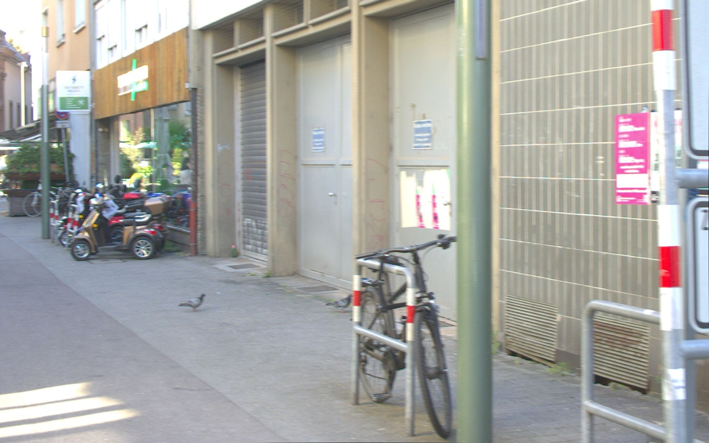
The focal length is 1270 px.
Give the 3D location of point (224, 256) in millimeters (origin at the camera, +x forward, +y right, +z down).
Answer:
(20464, -2064, 625)

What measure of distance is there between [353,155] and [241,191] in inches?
214

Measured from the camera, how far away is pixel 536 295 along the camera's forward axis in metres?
9.76

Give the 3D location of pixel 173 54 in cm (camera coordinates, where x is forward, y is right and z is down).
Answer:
(2314, -327, -295)

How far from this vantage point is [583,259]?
9.03 metres

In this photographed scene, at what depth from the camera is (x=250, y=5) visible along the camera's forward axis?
18077mm

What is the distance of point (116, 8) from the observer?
3005 centimetres

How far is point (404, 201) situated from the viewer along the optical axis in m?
13.7

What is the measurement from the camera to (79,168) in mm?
37219

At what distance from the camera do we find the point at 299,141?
55.9ft

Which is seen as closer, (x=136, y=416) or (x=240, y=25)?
(x=136, y=416)

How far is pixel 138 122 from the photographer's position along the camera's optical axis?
28316 mm

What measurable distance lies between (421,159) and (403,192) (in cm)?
58

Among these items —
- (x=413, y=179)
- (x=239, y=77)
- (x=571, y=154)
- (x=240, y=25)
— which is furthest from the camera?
(x=239, y=77)

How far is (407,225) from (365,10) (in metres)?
2.34

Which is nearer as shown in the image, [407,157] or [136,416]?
[136,416]

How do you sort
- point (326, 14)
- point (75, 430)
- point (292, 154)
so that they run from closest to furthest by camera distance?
point (75, 430) → point (326, 14) → point (292, 154)

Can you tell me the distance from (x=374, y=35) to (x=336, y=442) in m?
7.15

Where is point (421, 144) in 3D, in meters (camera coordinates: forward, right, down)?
(13.15, 0.72, -0.75)

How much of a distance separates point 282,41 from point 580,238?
8.62 meters

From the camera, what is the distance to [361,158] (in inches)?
592

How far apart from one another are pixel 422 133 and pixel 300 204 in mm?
4179

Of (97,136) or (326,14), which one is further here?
(97,136)
